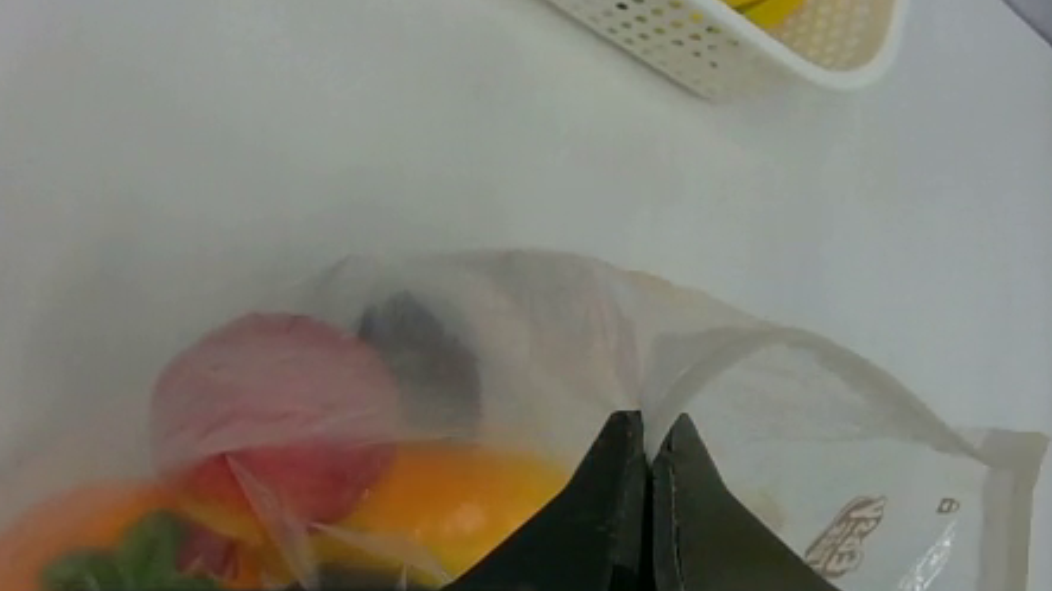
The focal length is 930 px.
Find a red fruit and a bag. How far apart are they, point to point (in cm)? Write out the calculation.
Red fruit: pixel (290, 459), depth ≈ 29.9 cm
Bag: pixel (355, 426), depth ≈ 32.0 cm
Gap in the image plane ≈ 1.7 cm
Depth gap = 32.0 − 29.9 = 2.1 cm
Total distance = √(gap in the image plane² + depth gap²) = √(1.7² + 2.1²) = 2.7 cm
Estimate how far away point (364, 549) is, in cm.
29.3
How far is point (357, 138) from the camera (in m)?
0.377
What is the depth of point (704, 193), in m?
0.496
